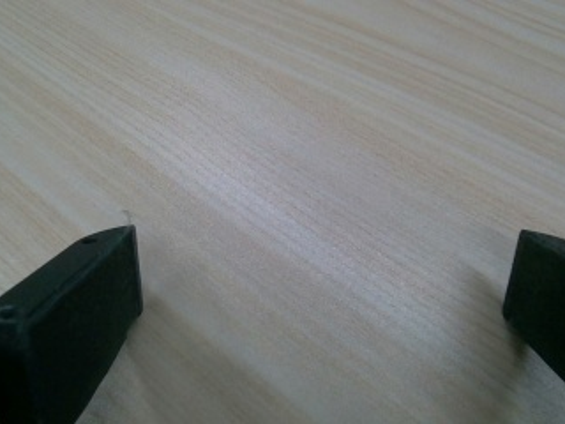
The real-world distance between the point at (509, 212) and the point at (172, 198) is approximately 9.8 centimeters.
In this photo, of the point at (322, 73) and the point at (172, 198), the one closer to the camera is the point at (172, 198).
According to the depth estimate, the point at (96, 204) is 11.2 centimeters from the camera.
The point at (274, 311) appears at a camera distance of 9.8 centimeters.
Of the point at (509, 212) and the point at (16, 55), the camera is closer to the point at (509, 212).
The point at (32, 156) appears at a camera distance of 12.0 centimeters.
